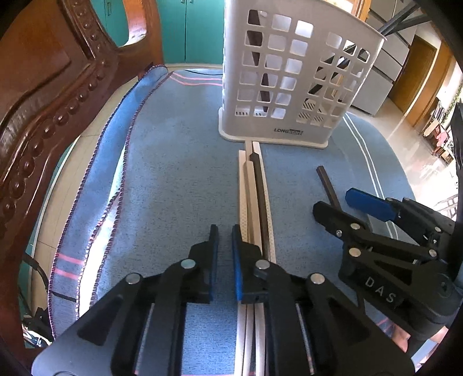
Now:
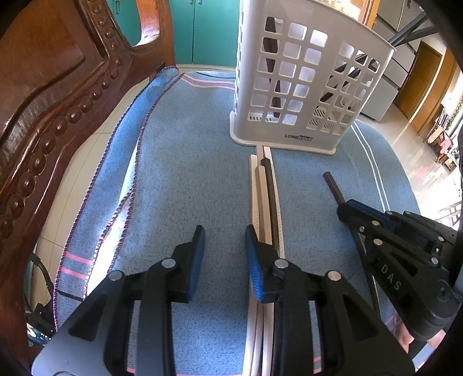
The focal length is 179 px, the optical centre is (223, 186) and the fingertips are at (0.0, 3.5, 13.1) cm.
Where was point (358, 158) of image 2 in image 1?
[351, 152]
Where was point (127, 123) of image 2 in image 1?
[115, 123]
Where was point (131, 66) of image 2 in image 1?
[118, 67]
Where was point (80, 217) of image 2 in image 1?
[71, 218]
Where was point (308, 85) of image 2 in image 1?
[295, 78]
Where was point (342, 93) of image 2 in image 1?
[331, 84]
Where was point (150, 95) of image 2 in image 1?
[138, 94]
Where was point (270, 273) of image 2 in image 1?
[251, 274]
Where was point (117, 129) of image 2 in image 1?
[105, 130]
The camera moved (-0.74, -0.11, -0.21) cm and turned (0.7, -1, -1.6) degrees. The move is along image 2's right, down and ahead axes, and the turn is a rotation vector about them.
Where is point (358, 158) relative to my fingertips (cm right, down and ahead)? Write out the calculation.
In image 1: (351, 152)
Lens distortion: too large to triangulate
Depth: about 18.4 cm
Right of the camera: about 17.7 cm
Down from the camera: about -3.7 cm
From the fingertips = (right, down, depth) - fingertips = (17.7, -3.7, 18.4) - (0.0, 3.5, 13.1) = (17.7, -7.2, 5.3) cm
Between the fingers? no
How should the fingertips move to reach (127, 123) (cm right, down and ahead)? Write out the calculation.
In image 1: (115, 123)
Lens distortion: too large to triangulate
Depth: about 15.2 cm
Right of the camera: about -9.6 cm
Down from the camera: about -6.3 cm
From the fingertips = (right, down, depth) - fingertips = (-9.6, -6.3, 15.2) - (0.0, 3.5, 13.1) = (-9.6, -9.8, 2.1) cm
Between the fingers? no
